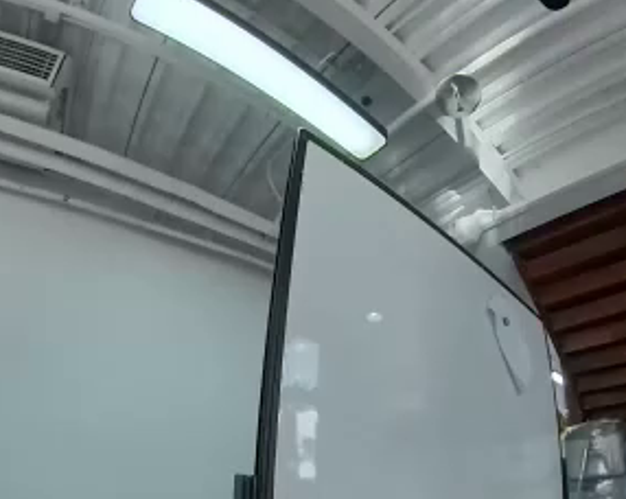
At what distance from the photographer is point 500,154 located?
1840 millimetres

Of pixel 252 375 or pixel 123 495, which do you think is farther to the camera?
pixel 252 375

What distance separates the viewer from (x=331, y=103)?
141.7 centimetres

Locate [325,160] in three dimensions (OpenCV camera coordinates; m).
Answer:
(0.021, -0.164, 0.627)

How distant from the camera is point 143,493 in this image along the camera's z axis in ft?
4.15

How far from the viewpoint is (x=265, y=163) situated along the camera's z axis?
2.12 m

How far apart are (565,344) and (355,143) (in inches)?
87.08

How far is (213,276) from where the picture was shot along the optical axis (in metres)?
2.16

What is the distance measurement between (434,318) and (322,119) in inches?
44.17

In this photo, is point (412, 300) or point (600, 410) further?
point (600, 410)

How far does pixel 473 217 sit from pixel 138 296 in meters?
2.11

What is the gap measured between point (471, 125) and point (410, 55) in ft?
1.63

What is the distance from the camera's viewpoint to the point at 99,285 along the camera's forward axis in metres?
1.73

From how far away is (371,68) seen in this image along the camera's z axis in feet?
5.22

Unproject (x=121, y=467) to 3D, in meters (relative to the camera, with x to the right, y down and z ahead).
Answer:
(-0.995, 1.006, 1.292)

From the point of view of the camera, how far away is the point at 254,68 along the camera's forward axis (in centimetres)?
132.5

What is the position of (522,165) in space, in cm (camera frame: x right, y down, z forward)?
(125.7, -58.4, 186.5)

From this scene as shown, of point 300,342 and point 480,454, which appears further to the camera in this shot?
point 480,454

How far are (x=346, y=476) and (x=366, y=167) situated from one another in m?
1.89

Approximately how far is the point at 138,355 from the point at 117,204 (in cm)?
92.9

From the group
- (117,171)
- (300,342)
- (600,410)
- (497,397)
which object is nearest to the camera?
(300,342)

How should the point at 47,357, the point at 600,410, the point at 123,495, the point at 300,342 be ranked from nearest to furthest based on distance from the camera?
1. the point at 300,342
2. the point at 123,495
3. the point at 47,357
4. the point at 600,410

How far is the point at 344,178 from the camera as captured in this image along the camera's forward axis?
2.111 feet
